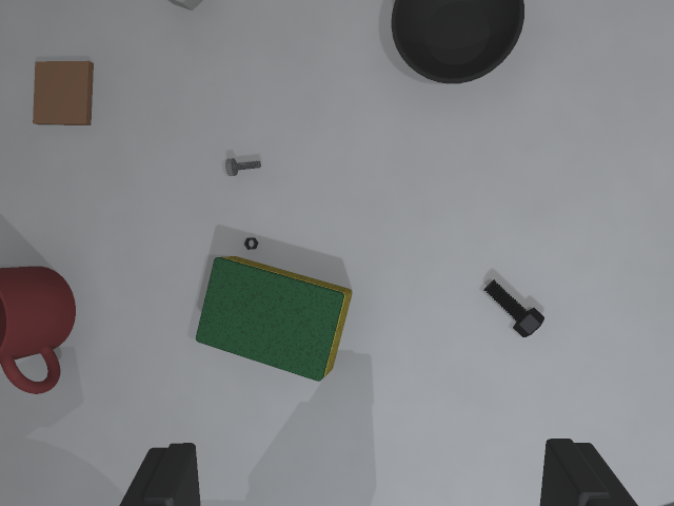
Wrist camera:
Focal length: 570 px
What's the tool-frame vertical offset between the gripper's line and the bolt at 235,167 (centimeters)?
Up: 6 centimetres.

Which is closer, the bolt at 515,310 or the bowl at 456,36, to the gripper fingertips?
The bolt.

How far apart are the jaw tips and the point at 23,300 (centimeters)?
39 centimetres.

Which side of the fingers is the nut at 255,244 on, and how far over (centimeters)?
Left: 8 centimetres.

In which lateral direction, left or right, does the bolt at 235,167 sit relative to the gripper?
Left.

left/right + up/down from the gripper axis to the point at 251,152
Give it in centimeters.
Left: 8 centimetres and up: 7 centimetres.

